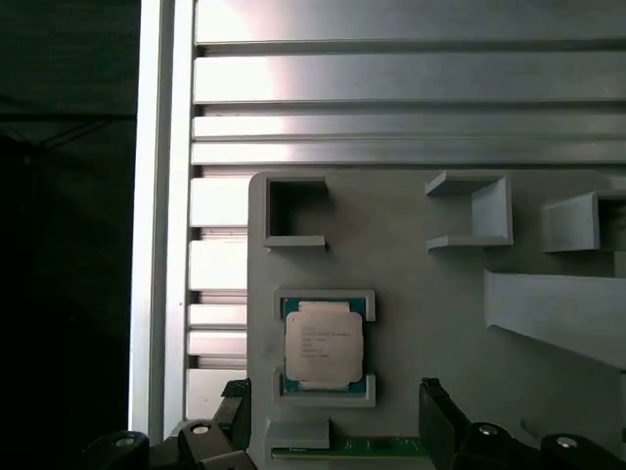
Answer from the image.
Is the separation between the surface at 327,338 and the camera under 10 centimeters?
no
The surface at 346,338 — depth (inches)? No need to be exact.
8 inches
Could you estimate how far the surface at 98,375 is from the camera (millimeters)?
1098 millimeters
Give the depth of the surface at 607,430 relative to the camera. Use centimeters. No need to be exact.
22 centimeters
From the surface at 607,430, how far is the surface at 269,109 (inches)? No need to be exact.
11 inches
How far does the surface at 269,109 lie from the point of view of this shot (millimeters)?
251 millimeters
